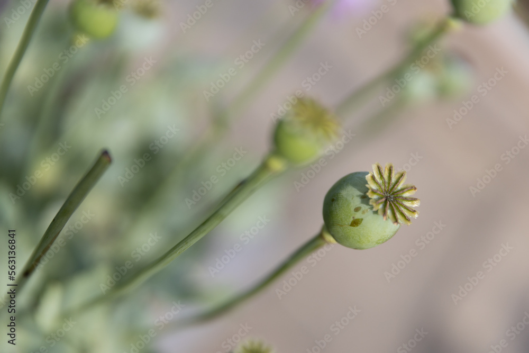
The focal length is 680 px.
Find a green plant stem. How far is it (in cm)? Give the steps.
Position in the image: (198, 231)
Endpoints: (66, 315), (285, 164)
Size in pixels = √((285 − 66)² + (315 − 164)²) = 266 px
Real size ≈ 11.4 cm
Distance = focal length × real size ÷ size in pixels = 680 × 11.4 ÷ 266 = 29.1 cm
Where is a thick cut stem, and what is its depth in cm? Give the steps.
Position in the image: (65, 214)
Endpoints: (18, 289), (107, 152)
Size in pixels = √((107 − 18)² + (289 − 152)²) = 163 px
Real size ≈ 6.7 cm
Distance = focal length × real size ÷ size in pixels = 680 × 6.7 ÷ 163 = 28.0 cm
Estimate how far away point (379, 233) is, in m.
0.314
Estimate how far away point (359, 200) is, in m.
0.315
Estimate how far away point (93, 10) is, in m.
0.362
